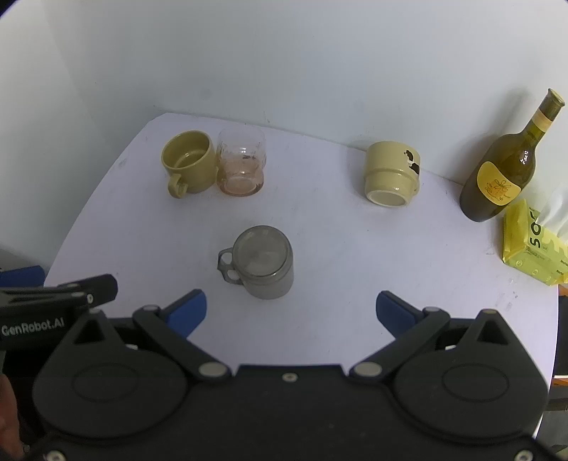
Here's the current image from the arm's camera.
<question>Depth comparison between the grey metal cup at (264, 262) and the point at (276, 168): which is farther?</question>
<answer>The point at (276, 168)</answer>
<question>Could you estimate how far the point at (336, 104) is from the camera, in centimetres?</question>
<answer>Roughly 39.8 centimetres</answer>
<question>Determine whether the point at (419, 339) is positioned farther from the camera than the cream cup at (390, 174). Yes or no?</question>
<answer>No</answer>
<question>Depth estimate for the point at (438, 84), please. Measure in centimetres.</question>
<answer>Roughly 29.8 centimetres</answer>
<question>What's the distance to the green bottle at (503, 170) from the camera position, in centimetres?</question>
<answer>Roughly 29.4 centimetres</answer>
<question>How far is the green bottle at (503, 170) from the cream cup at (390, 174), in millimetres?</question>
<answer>Roughly 190 millimetres</answer>
